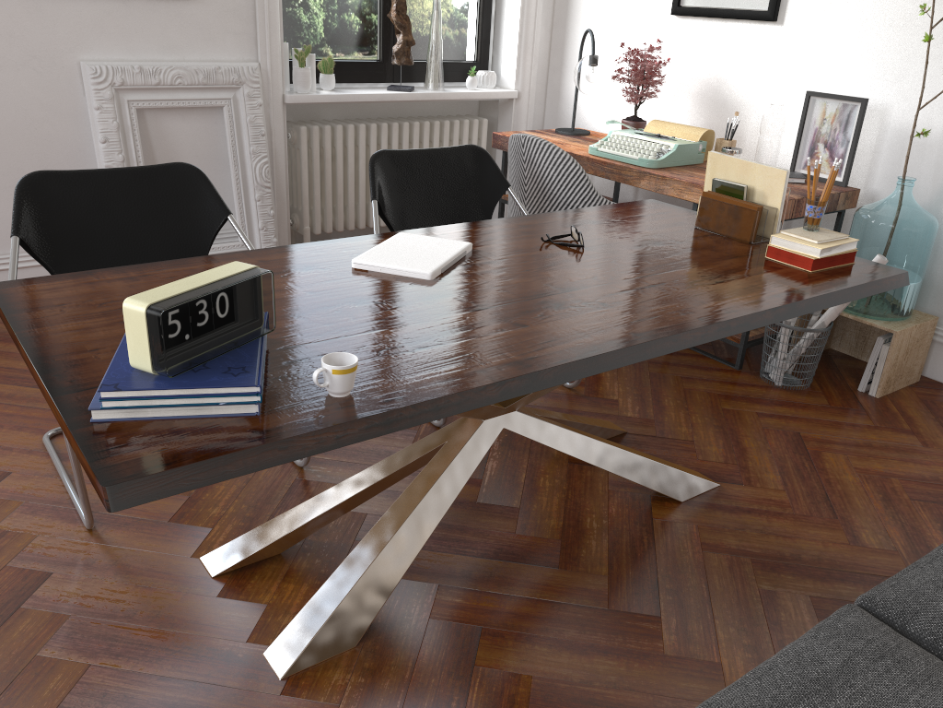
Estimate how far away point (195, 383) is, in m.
1.462
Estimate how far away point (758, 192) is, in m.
2.648
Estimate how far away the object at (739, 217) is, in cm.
264.7
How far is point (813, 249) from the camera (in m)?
2.398
